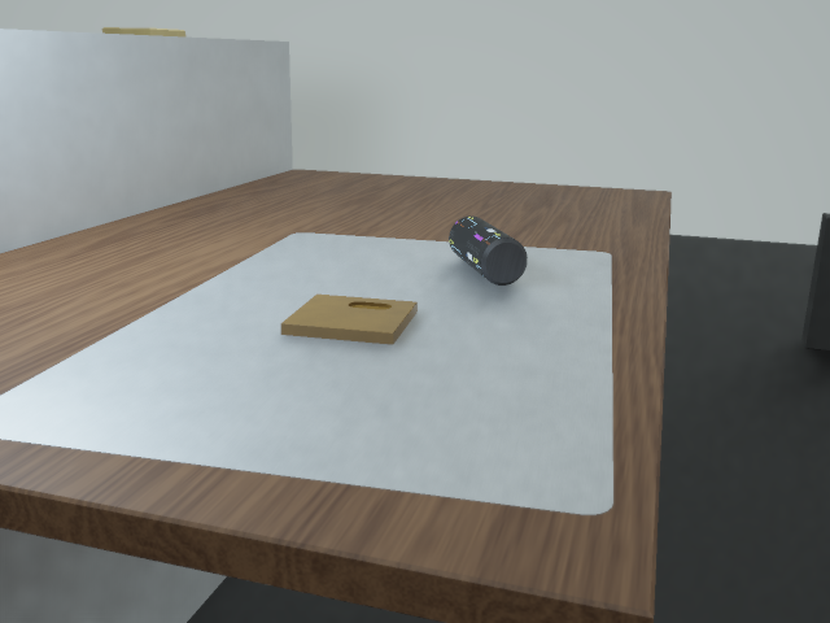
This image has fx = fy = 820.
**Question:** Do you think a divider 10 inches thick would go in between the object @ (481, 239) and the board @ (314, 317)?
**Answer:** no

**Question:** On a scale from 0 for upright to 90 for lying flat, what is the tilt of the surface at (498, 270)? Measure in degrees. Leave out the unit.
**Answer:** 0

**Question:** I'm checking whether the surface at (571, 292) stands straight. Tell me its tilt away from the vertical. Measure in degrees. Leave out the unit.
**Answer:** 90

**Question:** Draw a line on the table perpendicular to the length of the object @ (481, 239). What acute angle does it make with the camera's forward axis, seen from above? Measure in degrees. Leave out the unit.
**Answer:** 76

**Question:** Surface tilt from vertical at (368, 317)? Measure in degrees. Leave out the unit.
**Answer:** 90

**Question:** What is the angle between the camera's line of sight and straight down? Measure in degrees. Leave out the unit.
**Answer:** 73

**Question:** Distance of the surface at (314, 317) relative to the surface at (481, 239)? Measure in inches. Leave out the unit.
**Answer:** 10

